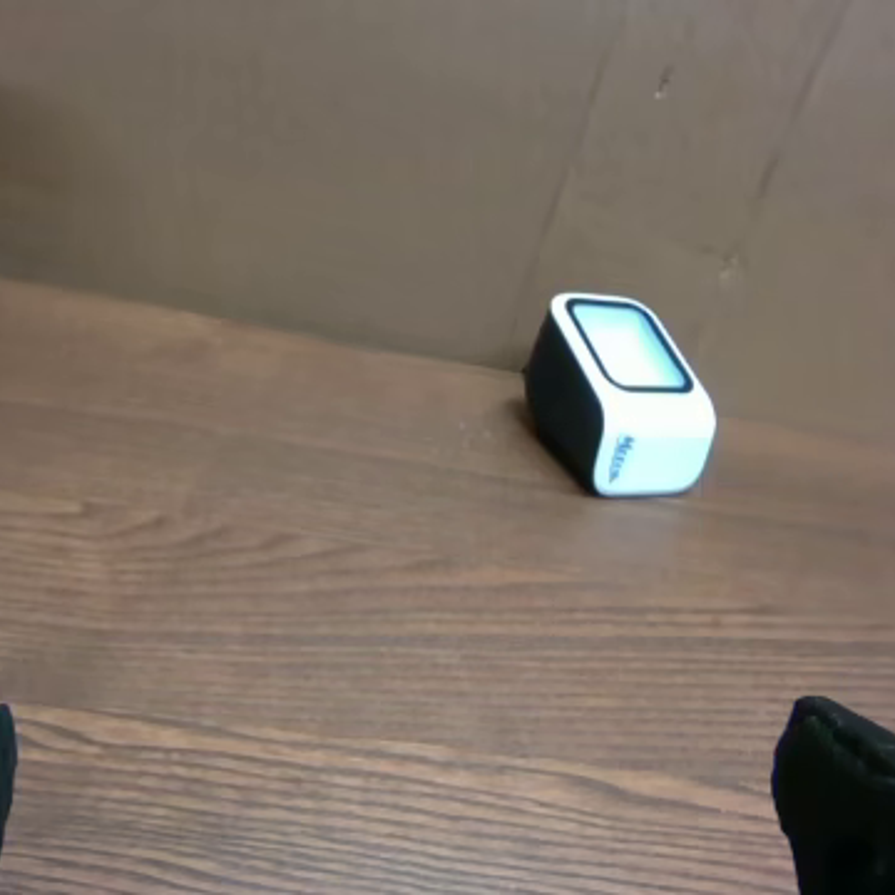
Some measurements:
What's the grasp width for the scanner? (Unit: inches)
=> approximately 4.6 inches
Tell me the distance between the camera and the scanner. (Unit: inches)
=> approximately 19.1 inches
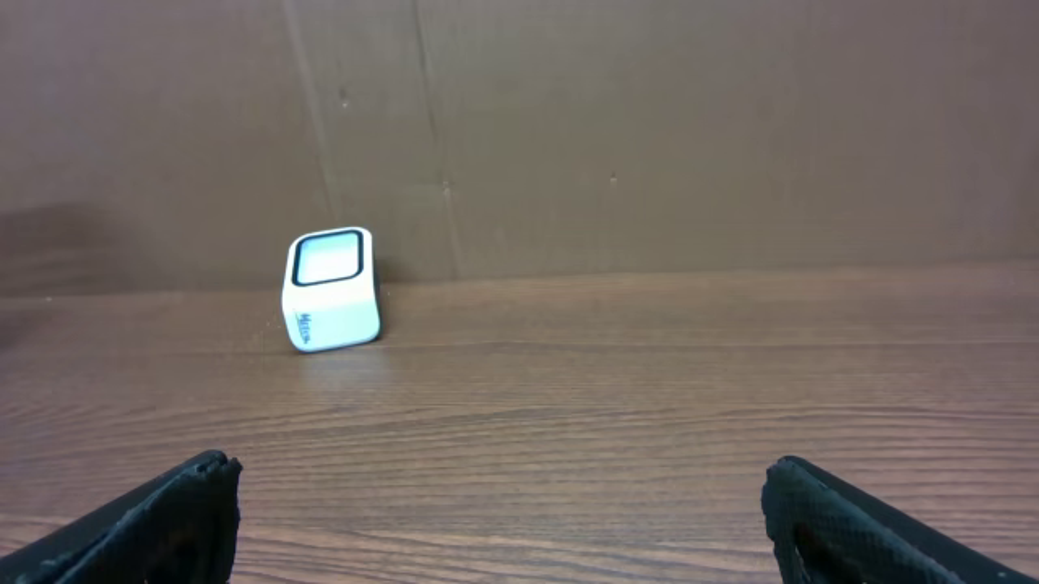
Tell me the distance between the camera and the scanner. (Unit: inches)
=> approximately 20.2 inches
